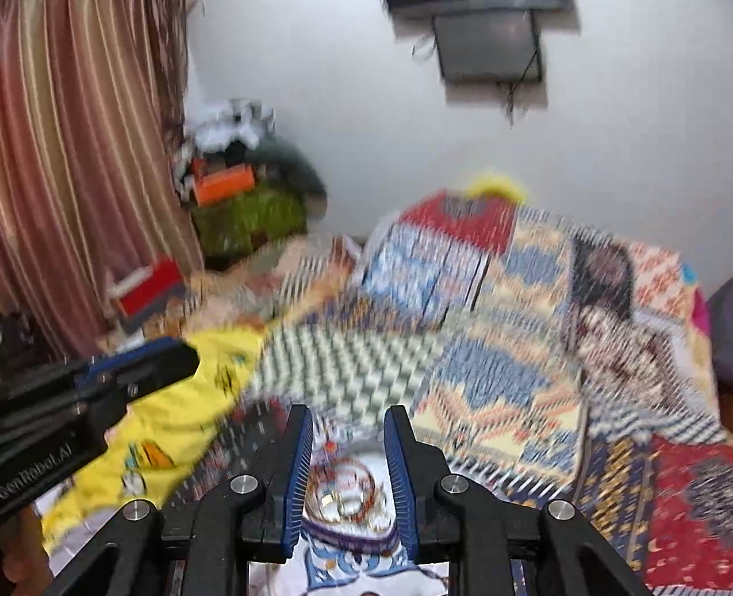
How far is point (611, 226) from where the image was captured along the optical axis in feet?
3.867

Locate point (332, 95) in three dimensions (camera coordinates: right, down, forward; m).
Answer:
(-0.142, -0.955, 1.470)

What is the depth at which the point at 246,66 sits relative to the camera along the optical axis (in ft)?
5.116

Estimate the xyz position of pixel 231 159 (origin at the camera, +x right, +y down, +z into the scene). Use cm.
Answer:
(-60.5, -65.0, 146.4)

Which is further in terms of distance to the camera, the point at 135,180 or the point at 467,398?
the point at 135,180

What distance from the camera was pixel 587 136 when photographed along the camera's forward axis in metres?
1.057

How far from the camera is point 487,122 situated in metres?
1.240

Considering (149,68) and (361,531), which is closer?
(361,531)

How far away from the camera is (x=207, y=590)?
43 millimetres

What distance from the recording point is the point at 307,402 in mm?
370

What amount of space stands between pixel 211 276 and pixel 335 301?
62.8cm

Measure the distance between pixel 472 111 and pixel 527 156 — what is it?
0.278 metres

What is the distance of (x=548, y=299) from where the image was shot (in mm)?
585

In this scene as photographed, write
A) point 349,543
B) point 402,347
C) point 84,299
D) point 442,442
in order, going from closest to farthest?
point 349,543
point 442,442
point 402,347
point 84,299

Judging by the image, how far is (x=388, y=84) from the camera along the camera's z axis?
1.337m

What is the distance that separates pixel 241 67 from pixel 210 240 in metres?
1.003

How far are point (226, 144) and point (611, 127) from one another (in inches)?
63.51

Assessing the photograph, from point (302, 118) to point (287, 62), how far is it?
32.0cm

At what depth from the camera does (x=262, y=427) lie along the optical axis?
14.00 inches

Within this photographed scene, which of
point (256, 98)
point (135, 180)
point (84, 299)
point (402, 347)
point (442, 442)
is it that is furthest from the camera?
point (256, 98)

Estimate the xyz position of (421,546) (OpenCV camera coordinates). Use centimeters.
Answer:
(1.2, 5.1, 6.0)

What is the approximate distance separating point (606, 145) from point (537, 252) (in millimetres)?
832

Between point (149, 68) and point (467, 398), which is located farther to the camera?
point (149, 68)
